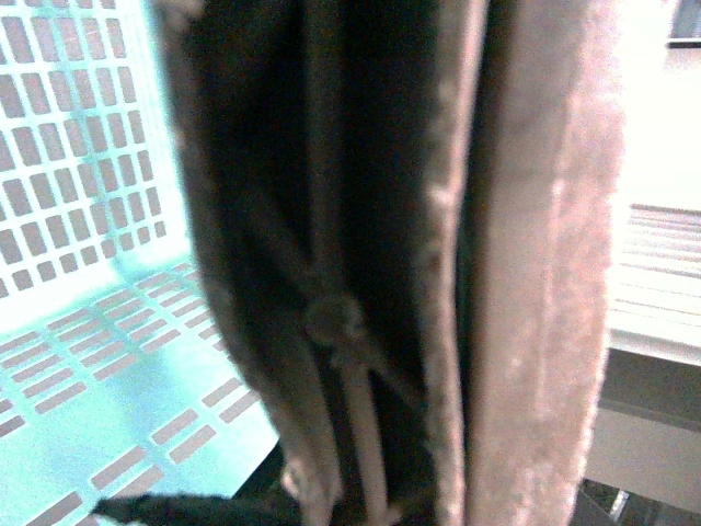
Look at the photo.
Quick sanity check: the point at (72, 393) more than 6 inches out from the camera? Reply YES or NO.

YES

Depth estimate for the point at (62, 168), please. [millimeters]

Approximately 258 millimeters.

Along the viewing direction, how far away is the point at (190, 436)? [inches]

Its depth is about 8.1 inches.

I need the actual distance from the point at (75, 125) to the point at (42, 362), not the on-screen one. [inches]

approx 5.4 inches

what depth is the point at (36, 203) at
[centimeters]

Roughly 25.4 centimeters.

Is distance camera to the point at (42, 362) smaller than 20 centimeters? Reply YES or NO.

NO

